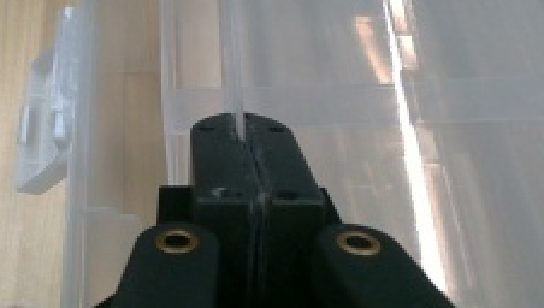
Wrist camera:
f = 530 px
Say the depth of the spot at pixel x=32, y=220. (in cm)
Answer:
around 26.7 cm
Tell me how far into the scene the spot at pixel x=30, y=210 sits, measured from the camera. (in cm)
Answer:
around 26.9 cm
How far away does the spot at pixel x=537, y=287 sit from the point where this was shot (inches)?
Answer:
around 8.5 in
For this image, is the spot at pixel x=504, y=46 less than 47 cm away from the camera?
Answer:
yes
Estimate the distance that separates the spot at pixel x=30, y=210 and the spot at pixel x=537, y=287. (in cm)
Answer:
around 23.4 cm
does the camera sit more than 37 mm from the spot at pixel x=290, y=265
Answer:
yes
